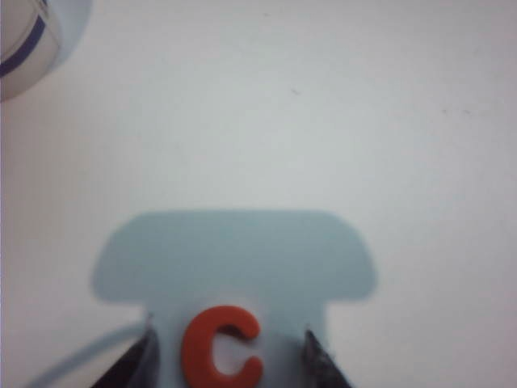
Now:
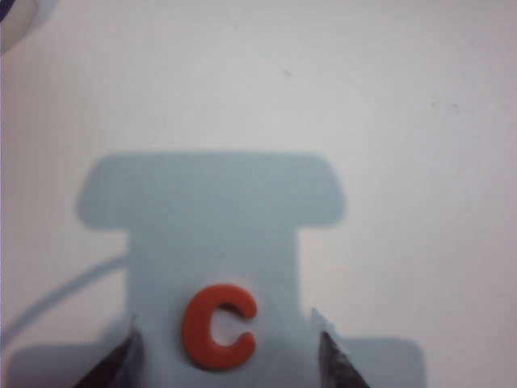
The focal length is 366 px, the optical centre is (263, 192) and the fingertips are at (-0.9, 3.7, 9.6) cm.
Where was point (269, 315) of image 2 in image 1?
[272, 332]
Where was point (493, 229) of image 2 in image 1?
out of view
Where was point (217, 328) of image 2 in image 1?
[220, 354]
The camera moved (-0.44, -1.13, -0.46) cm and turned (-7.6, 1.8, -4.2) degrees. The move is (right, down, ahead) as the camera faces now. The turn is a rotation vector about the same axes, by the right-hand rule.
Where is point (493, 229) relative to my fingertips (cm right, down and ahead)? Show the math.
Match in image 1: out of view, so can't triangulate
Depth ≈ 12.6 cm
Right of the camera = (x - centre x) · depth / focal length = (493 - 263) · 12.6 / 366 = 7.9 cm
Down from the camera = (y - centre y) · depth / focal length = (229 - 192) · 12.6 / 366 = 1.3 cm
Offset = (right, down, depth) - fingertips = (7.9, 1.3, 12.6) - (-0.9, 3.7, 9.6) = (8.8, -2.4, 3.0) cm
Between the fingers? no
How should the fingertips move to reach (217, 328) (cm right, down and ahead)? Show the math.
Match in image 1: (220, 354)
Lens distortion: small
Without the rotation = (220, 354) rotated by (7.6, -1.8, 4.2) degrees = (201, 296)
Shift in y = 296 - 328 = -32 px
Pixels from centre = 296 - 192 = 104 px
Depth = (focal length · move down - pixels from centre · move ahead) / shift = (366 · (-1.13) - 104 · (-0.46)) / (-32) = (-413.58 - (-47.84)) / (-32) = -365.74 / (-32) = 11.4 cm
Right of the camera = (x - centre x) · depth / focal length = (217 - 263) · 11.4 / 366 = -1.4 cm
Down from the camera = (y - centre y) · depth / focal length = (328 - 192) · 11.4 / 366 = 4.2 cm
Offset = (right, down, depth) - fingertips = (-1.4, 4.2, 11.4) - (-0.9, 3.7, 9.6) = (-0.5, 0.5, 1.8) cm
Between the fingers? maybe
